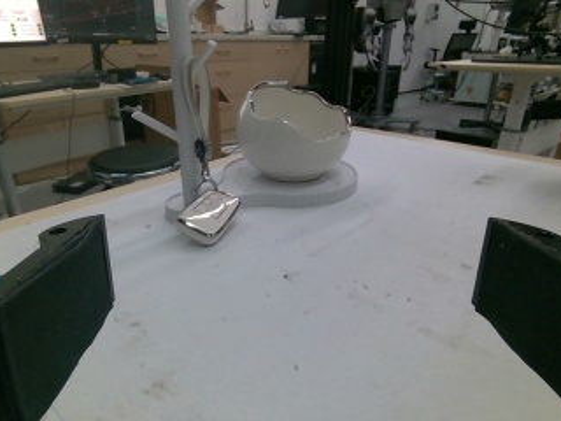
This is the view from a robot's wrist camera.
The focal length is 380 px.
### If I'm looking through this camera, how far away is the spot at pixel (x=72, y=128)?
71.0in

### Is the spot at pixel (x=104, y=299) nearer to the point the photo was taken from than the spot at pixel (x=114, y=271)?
Yes

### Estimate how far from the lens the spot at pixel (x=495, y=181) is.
20.0in

